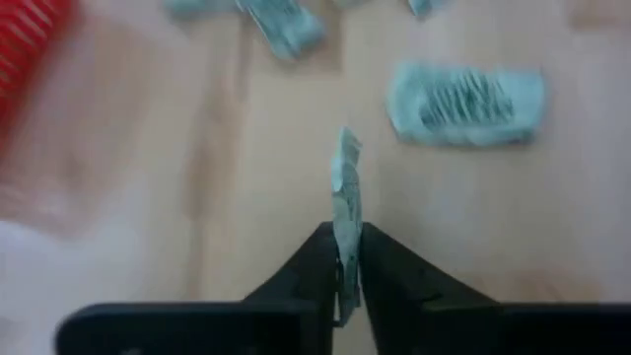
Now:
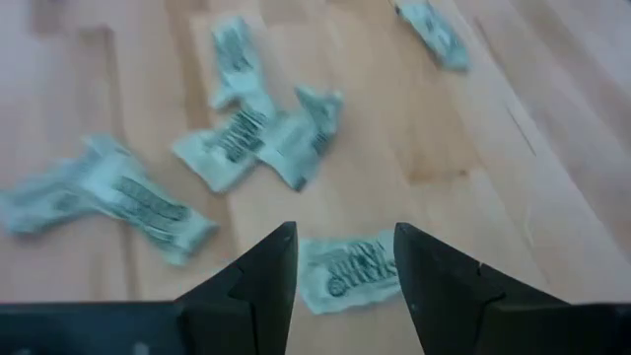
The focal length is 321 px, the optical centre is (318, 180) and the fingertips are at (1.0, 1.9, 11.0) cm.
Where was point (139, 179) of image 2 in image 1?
out of view
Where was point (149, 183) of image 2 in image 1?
out of view
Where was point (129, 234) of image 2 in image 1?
[248, 27]
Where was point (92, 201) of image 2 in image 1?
out of view
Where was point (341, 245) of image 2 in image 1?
[450, 72]
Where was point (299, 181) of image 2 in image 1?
[423, 7]
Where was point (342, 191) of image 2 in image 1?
[470, 26]
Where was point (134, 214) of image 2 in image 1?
[258, 7]
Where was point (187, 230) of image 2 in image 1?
[296, 24]
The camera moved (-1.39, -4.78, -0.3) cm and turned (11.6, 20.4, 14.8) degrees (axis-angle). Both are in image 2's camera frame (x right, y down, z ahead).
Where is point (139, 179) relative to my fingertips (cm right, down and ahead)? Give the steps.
Same point in image 1: out of view, so can't triangulate
Depth ≈ 13.6 cm
Right of the camera = (x − centre x) × depth ÷ focal length = (139 − 318) × 13.6 ÷ 321 = -7.6 cm
Down from the camera = (y − centre y) × depth ÷ focal length = (179 − 180) × 13.6 ÷ 321 = 0.0 cm
Offset = (right, down, depth) − fingertips = (-7.6, 0.0, 13.6) − (1.0, 1.9, 11.0) = (-8.6, -1.9, 2.6) cm
Is that point where the fingertips would close? no
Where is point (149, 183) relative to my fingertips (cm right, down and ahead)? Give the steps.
Same point in image 1: out of view, so can't triangulate
Depth ≈ 13.6 cm
Right of the camera = (x − centre x) × depth ÷ focal length = (149 − 318) × 13.6 ÷ 321 = -7.2 cm
Down from the camera = (y − centre y) × depth ÷ focal length = (183 − 180) × 13.6 ÷ 321 = 0.1 cm
Offset = (right, down, depth) − fingertips = (-7.2, 0.1, 13.6) − (1.0, 1.9, 11.0) = (-8.2, -1.8, 2.6) cm
Is that point where the fingertips would close? no
